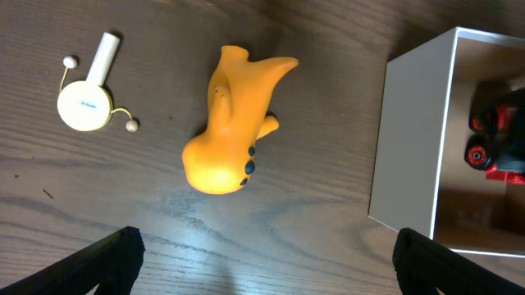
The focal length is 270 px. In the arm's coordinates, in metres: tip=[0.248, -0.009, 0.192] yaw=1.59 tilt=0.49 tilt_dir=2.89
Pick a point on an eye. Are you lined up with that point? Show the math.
Eye: at (250, 165)
Spot straight below the gripper: (240, 186)
Error right in the picture ≈ 0.009 m
Error up in the picture ≈ 0.020 m
Picture right, in the arm's axes = (cos(yaw), sin(yaw)) = (cos(1.59), sin(1.59)) = (-0.019, 1.000)
Picture up, in the arm's axes = (-sin(yaw), cos(yaw)) = (-1.000, -0.019)
Move = error right × picture right + error up × picture up = 0.009 × (-0.019, 1.000) + 0.020 × (-1.000, -0.019) = (-0.020, 0.009) m
Goal = tip + move = (0.248, -0.009) + (-0.020, 0.009) = (0.228, 0.000) m
Length of the move = √((-0.020)² + 0.009²) = 0.022 m
Lined up (within 0.02 m)? 0.022 ≥ 0.02, so no
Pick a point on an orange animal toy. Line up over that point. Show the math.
Orange animal toy: at (219, 152)
Spot straight below the gripper: (240, 186)
Error right in the picture ≈ -0.018 m
Error up in the picture ≈ 0.031 m
Picture right, in the arm's axes = (cos(yaw), sin(yaw)) = (cos(1.59), sin(1.59)) = (-0.019, 1.000)
Picture up, in the arm's axes = (-sin(yaw), cos(yaw)) = (-1.000, -0.019)
Move = error right × picture right + error up × picture up = -0.018 × (-0.019, 1.000) + 0.031 × (-1.000, -0.019) = (-0.031, -0.019) m
Goal = tip + move = (0.248, -0.009) + (-0.031, -0.019) = (0.217, -0.028) m
Length of the move = √((-0.031)² + (-0.019)²) = 0.036 m
Already lined up (within 0.02 m)? 0.036 ≥ 0.02, so no
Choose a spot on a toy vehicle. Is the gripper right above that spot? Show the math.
Toy vehicle: at (505, 166)
Spot straight below the gripper: (240, 186)
Error right in the picture ≈ 0.225 m
Error up in the picture ≈ 0.022 m
Picture right, in the arm's axes = (cos(yaw), sin(yaw)) = (cos(1.59), sin(1.59)) = (-0.019, 1.000)
Picture up, in the arm's axes = (-sin(yaw), cos(yaw)) = (-1.000, -0.019)
Move = error right × picture right + error up × picture up = 0.225 × (-0.019, 1.000) + 0.022 × (-1.000, -0.019) = (-0.026, 0.225) m
Goal = tip + move = (0.248, -0.009) + (-0.026, 0.225) = (0.222, 0.216) m
Length of the move = √((-0.026)² + 0.225²) = 0.226 m
Lined up (within 0.02 m)? 0.226 ≥ 0.02, so no
